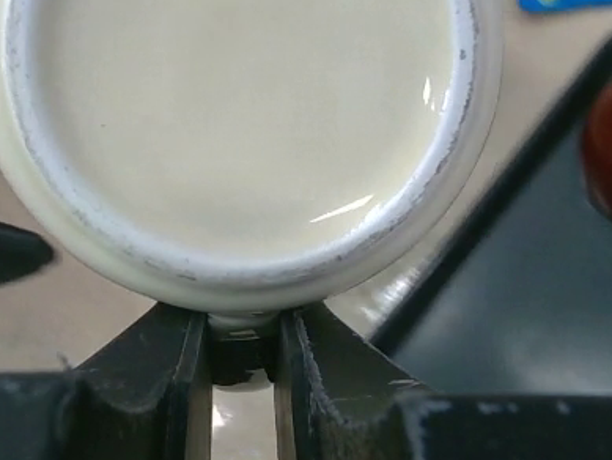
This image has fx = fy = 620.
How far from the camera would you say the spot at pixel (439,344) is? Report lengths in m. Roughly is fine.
Close to 0.44 meters.
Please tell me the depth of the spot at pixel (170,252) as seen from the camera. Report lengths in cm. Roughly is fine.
Maybe 9 centimeters.
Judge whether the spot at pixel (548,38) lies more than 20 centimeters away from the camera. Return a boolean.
true
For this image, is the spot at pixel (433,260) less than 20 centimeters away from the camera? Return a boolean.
false
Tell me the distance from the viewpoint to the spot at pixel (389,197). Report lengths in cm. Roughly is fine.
10 centimeters or so.
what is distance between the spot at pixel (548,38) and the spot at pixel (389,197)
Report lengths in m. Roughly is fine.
Around 0.45 meters, point to point.
